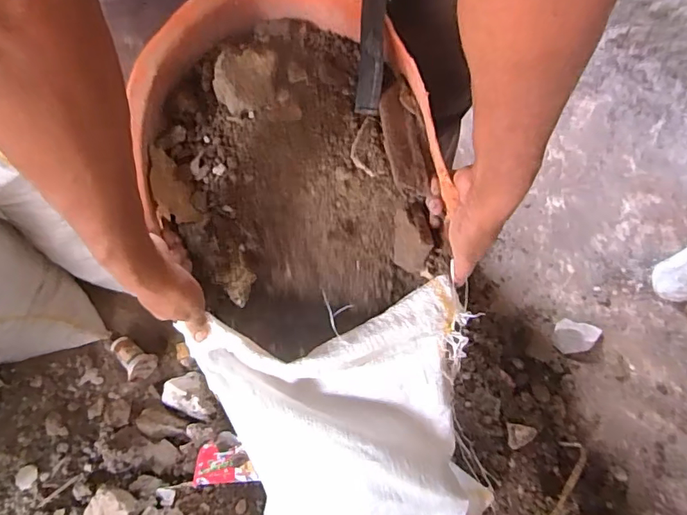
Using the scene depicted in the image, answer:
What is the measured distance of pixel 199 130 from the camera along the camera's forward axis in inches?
20.64

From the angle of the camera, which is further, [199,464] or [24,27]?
[199,464]

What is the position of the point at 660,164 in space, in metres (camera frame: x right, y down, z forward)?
(0.700, -0.204, 1.147)

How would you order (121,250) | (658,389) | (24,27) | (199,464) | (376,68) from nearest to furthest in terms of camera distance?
(24,27)
(121,250)
(376,68)
(199,464)
(658,389)

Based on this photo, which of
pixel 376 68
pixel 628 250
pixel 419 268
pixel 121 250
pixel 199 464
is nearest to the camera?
pixel 121 250

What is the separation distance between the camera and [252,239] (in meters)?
0.54

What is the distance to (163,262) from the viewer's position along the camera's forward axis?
44.4cm

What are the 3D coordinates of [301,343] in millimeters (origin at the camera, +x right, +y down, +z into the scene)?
(-57, 115, 642)

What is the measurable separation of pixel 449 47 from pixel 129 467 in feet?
2.73

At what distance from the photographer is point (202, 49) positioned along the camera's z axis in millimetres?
525

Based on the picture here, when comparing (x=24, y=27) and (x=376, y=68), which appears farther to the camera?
(x=376, y=68)

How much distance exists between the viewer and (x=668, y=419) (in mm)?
918

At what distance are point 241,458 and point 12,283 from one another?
49.5 cm

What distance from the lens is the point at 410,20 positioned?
598 millimetres

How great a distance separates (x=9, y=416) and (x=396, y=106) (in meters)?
0.90

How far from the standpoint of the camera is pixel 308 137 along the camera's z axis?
0.52 metres

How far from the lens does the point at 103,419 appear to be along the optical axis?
35.13 inches

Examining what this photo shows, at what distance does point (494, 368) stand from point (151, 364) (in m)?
0.68

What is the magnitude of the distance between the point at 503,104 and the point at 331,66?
0.23m

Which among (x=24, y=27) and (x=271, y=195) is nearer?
(x=24, y=27)

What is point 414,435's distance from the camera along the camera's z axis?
667mm

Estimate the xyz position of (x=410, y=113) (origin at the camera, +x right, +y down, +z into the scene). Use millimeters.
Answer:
(70, -155, 538)

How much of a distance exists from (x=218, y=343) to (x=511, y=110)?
0.38 meters
